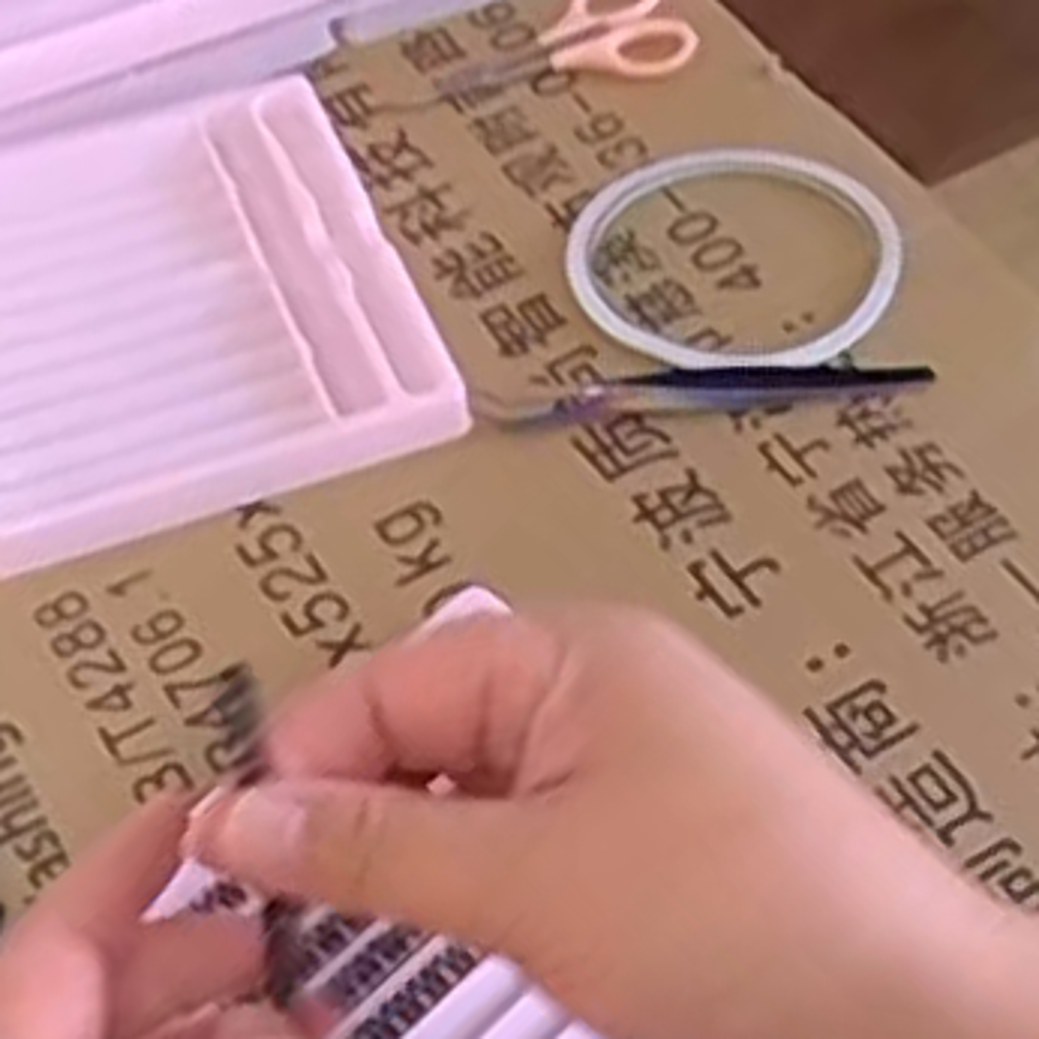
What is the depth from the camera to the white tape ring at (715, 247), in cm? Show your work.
Edge pixels: (564, 263), (906, 255)
Physical size across the line of sight ≈ 9.7 cm
Size in pixels = √((906 − 564)² + (263 − 255)²) = 342 px
Focal length ≈ 1910 px
Depth = focal length × physical size ÷ size in pixels = 1910 × 9.7 ÷ 342 = 54.2 cm
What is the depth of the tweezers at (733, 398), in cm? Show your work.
Edge pixels: (476, 410), (936, 371)
Physical size across the line of sight ≈ 12.5 cm
Size in pixels = √((936 − 476)² + (410 − 371)²) = 462 px
Depth = focal length × physical size ÷ size in pixels = 1910 × 12.5 ÷ 462 = 51.7 cm
